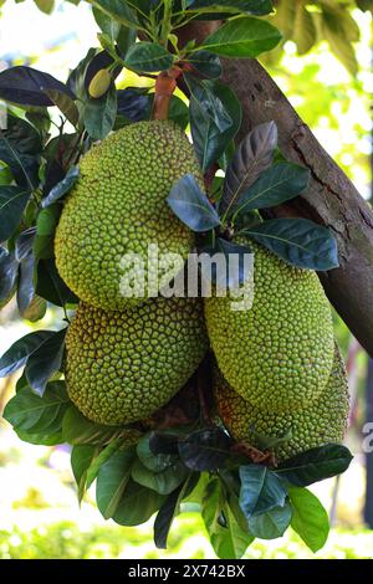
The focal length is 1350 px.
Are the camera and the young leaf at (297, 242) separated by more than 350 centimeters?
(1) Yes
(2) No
(2)

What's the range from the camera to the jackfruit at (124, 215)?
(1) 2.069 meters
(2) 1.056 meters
(1)

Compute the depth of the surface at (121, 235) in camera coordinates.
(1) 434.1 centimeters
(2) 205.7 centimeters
(2)

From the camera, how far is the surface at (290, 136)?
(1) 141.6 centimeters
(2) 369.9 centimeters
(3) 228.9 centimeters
(3)

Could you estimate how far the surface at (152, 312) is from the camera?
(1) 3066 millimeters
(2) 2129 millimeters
(2)

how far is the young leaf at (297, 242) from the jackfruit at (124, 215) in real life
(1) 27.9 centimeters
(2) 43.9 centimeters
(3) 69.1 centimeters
(1)

